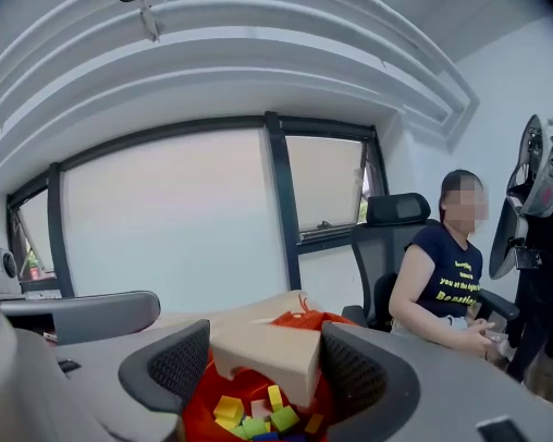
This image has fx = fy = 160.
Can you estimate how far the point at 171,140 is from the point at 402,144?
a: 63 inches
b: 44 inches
a
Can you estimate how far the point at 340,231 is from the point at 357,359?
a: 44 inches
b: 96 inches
a
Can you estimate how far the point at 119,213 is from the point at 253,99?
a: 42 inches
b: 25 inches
a
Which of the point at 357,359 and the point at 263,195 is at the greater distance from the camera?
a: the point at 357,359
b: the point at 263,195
b
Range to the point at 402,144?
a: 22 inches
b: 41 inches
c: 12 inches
b
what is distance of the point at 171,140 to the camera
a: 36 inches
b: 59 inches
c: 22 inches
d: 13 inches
a
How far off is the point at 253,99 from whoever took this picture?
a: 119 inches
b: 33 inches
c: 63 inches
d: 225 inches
b
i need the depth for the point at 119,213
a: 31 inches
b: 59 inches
a
